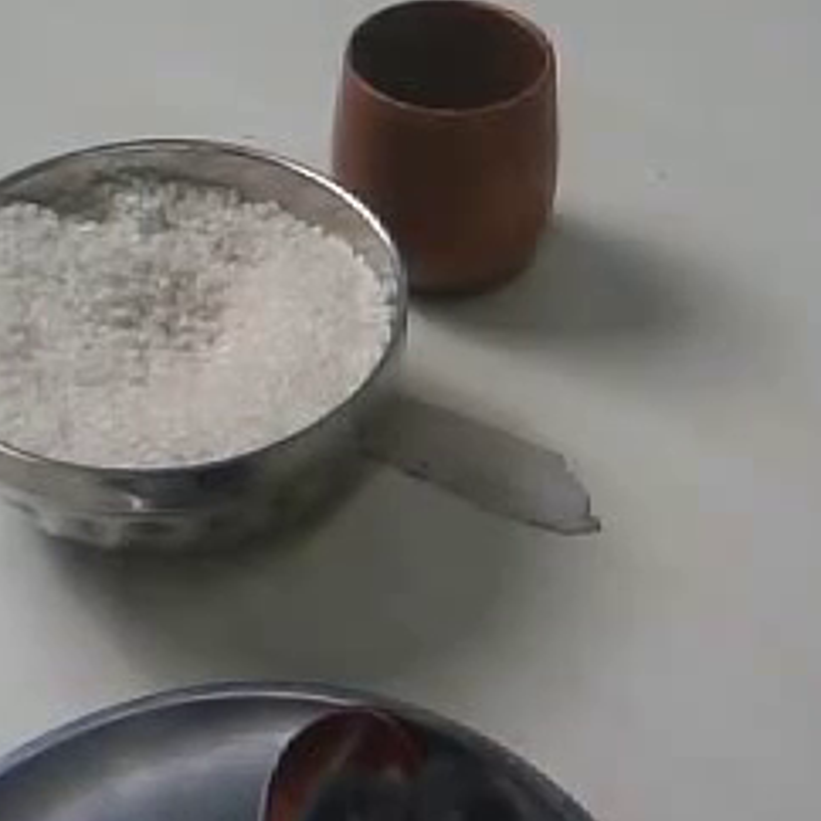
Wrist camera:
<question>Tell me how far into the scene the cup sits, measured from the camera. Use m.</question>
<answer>It's about 0.510 m away.</answer>
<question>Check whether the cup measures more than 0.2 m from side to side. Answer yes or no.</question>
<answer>No.</answer>
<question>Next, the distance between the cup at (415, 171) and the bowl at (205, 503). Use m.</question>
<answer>Roughly 0.141 m.</answer>
